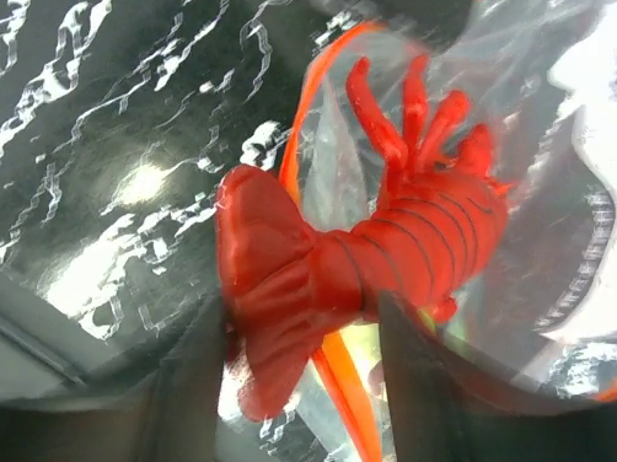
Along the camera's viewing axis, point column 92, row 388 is 76 mm out.
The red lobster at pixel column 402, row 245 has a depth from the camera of 169 mm.
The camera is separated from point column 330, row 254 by 149 mm.
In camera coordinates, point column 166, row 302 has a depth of 356 mm.
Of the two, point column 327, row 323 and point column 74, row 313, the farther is point column 74, row 313.
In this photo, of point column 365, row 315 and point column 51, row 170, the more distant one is point column 51, row 170.
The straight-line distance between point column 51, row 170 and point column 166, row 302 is 130 mm.
